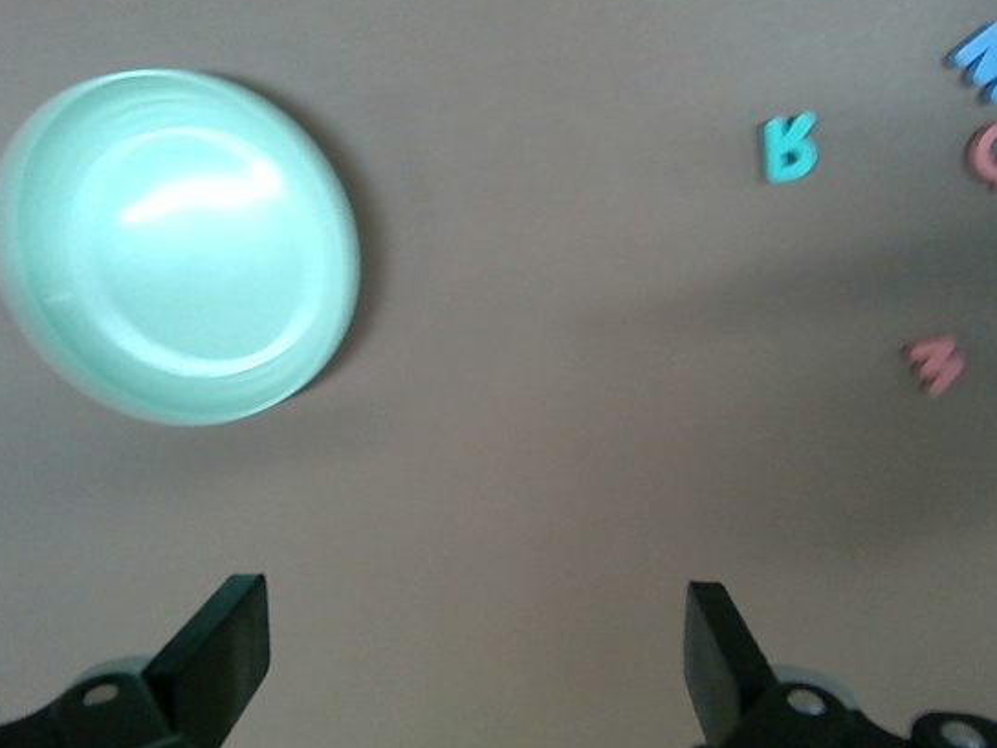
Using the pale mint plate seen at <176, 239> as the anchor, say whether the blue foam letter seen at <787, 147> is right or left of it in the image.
Right
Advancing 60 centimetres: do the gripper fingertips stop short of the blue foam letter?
Nope
